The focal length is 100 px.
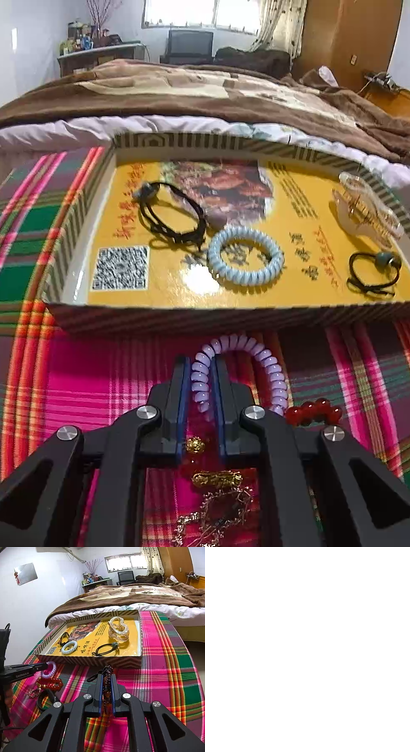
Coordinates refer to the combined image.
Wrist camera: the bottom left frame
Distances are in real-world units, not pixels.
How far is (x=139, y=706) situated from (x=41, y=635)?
1686mm

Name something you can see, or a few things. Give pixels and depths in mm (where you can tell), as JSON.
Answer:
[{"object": "red bead bracelet", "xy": [51, 683]}, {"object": "bed", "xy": [138, 597], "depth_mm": 744}, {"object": "black band", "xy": [46, 699]}, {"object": "gold chain", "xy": [33, 693]}, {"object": "dark beaded bracelet", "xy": [107, 673]}]

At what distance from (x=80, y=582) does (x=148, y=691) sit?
2863mm

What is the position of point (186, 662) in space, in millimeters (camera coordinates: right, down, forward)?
(180, 27, 147)

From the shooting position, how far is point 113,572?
2103 millimetres

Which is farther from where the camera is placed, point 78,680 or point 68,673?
point 68,673

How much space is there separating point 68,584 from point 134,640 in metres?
2.32

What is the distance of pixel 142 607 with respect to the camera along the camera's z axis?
1.774 feet

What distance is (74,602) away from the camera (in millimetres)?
902

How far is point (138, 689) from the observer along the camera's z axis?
0.15m

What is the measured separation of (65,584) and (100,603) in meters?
1.64

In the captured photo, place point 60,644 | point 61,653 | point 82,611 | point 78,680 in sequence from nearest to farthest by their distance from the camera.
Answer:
point 78,680 → point 61,653 → point 60,644 → point 82,611

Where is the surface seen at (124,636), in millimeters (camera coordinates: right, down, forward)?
(55, -33, 242)

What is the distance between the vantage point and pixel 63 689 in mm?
187

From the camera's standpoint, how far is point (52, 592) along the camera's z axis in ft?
4.72

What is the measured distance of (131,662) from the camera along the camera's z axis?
171mm

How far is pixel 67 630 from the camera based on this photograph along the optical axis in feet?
1.34

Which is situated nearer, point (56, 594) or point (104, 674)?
point (104, 674)
